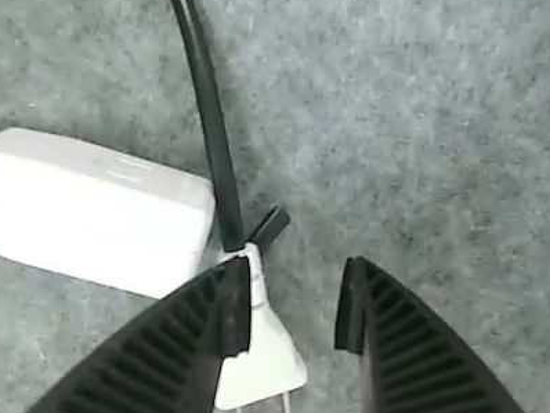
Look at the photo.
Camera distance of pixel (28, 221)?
14.0 cm from the camera.

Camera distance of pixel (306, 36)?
15.2 cm from the camera.

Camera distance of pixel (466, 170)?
16.9 cm from the camera.

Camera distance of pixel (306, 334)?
17.4 cm from the camera.

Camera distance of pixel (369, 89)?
15.8 cm from the camera.

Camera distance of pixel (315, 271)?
16.9 cm from the camera.

